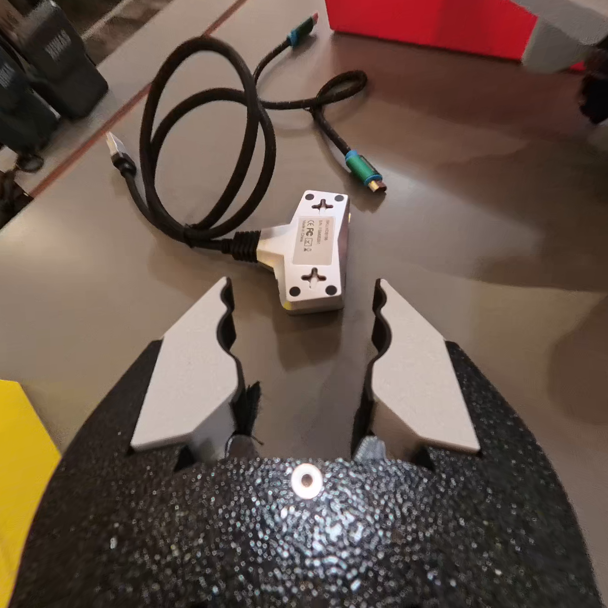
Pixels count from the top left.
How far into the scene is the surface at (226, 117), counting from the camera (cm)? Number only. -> 28.4
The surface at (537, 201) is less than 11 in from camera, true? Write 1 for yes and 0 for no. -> 1
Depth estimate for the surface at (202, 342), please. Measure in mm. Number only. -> 88
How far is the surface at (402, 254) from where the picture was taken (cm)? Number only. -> 17.8
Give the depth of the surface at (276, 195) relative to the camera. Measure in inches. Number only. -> 8.9
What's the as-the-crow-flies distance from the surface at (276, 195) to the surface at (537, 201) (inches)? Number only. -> 7.5
